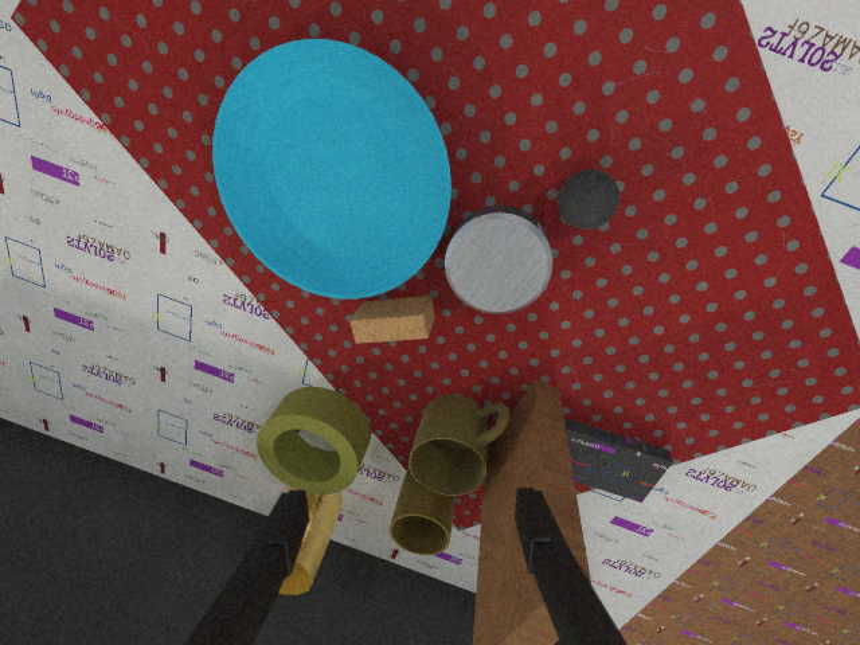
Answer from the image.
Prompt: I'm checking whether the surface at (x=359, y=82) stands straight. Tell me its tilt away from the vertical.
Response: approx. 61 deg

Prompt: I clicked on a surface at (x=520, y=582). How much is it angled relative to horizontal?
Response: approx. 90 deg

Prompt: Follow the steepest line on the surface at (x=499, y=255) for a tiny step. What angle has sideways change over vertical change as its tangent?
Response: approx. 90 deg

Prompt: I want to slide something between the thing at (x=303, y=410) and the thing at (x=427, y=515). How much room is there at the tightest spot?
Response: approx. 5 cm

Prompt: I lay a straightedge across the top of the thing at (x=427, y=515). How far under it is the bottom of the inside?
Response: approx. 8 cm

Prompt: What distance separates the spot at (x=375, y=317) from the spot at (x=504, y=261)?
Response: approx. 12 cm

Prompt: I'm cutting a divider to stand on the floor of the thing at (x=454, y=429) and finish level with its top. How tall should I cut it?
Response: approx. 6 cm

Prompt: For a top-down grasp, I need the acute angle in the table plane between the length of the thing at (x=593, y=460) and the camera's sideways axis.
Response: approx. 14 deg

